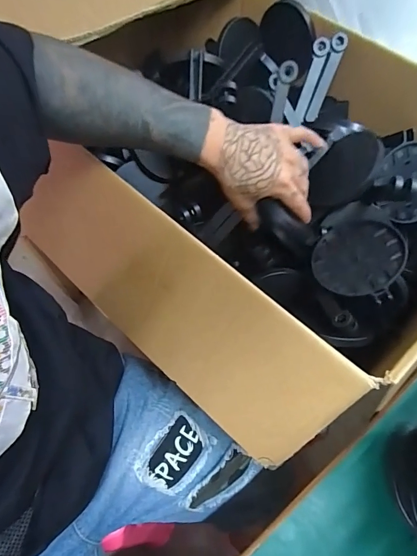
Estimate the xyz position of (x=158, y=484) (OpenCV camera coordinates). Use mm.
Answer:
(-68, 278, 443)

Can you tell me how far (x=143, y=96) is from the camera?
369 millimetres

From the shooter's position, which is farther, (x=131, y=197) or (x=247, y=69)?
(x=247, y=69)

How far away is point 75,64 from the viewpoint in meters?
0.337

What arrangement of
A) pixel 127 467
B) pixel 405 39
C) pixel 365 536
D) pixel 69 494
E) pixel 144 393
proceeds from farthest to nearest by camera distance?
pixel 405 39 → pixel 144 393 → pixel 127 467 → pixel 69 494 → pixel 365 536

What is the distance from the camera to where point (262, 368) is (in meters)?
0.373

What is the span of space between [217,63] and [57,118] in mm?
287

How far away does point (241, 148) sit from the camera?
404 millimetres

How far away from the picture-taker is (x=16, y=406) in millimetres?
259

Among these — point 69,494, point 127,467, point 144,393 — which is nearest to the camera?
point 69,494

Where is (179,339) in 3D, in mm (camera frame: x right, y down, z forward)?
(-37, 79, 436)

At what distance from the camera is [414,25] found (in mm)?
649

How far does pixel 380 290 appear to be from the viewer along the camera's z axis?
40.9cm

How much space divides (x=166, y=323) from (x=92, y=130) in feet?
0.722

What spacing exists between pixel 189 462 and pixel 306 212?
36.2 centimetres

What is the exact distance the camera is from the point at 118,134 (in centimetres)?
36.8

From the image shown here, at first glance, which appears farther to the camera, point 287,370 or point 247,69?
point 247,69

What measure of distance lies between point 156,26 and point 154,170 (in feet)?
1.007

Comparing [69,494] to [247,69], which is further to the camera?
[247,69]

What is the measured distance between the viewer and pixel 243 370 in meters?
0.390

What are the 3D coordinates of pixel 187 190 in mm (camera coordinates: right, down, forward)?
(-31, -120, 532)

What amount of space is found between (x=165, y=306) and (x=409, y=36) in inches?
24.07

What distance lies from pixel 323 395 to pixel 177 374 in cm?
18.8
